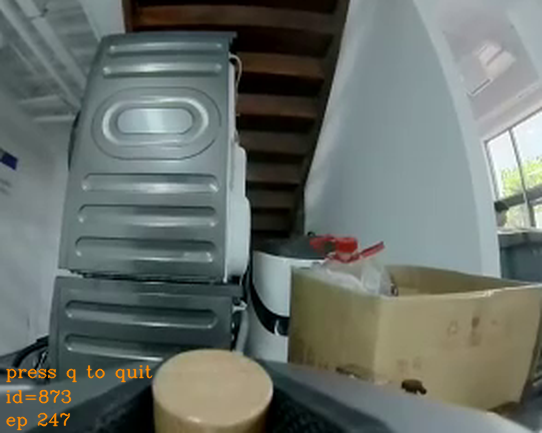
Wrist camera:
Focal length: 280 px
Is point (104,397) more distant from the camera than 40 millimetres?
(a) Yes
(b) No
a

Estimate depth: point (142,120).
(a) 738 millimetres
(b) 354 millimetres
a

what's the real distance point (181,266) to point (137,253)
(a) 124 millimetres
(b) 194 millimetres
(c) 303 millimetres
a

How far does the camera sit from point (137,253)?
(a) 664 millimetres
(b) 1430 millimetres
a

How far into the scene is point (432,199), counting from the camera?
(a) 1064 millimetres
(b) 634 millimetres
a

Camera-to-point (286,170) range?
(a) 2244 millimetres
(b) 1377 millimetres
a

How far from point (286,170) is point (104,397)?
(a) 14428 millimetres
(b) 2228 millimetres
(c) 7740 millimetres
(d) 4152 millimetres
b

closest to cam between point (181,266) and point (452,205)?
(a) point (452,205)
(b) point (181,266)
b

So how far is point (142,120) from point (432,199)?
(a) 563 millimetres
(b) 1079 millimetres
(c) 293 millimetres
b

